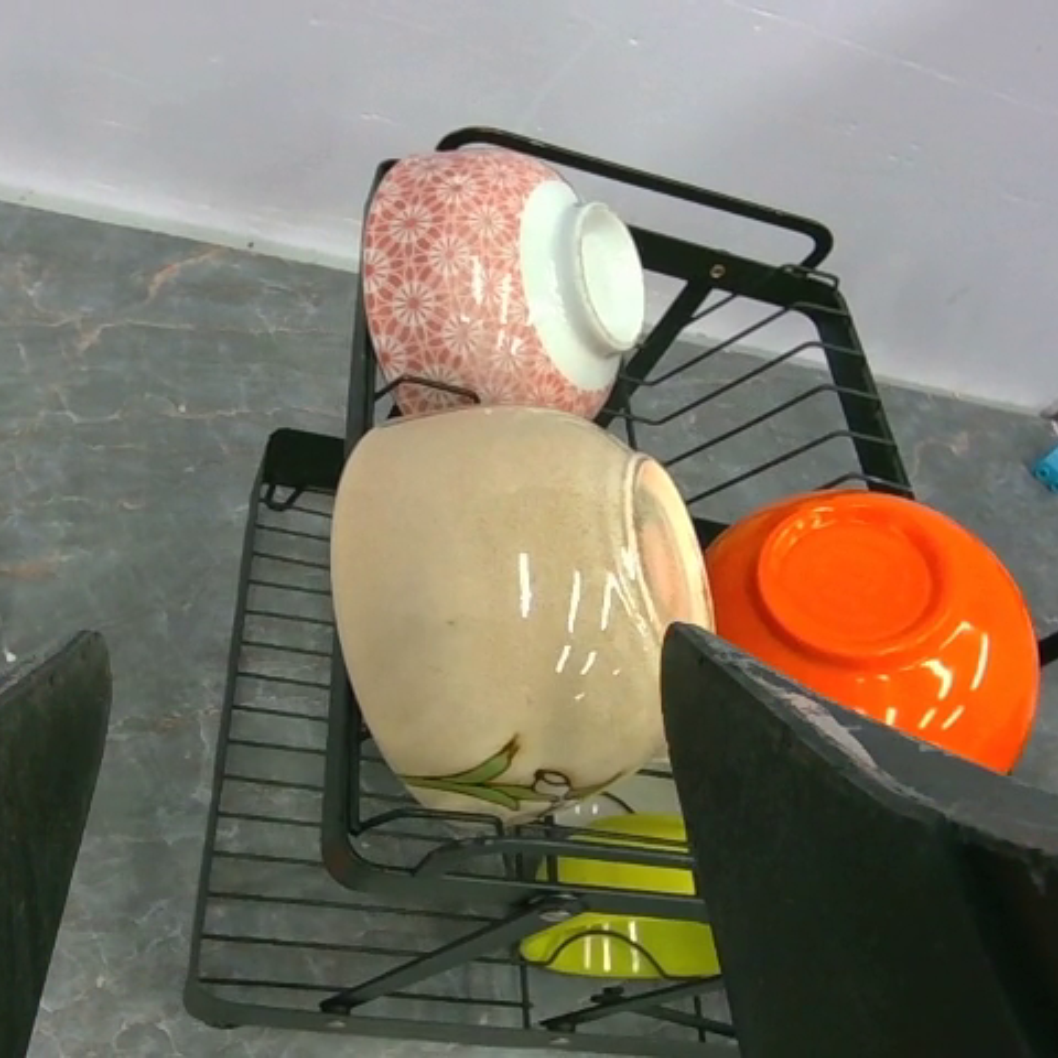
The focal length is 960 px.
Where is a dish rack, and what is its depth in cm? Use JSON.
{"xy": [311, 935], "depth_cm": 43.7}
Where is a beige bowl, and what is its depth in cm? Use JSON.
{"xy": [519, 560], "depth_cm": 21.6}
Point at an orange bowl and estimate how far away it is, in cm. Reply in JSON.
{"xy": [869, 596], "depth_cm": 27.2}
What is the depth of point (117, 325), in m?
0.597
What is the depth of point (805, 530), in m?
0.285
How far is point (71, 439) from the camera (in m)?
0.543
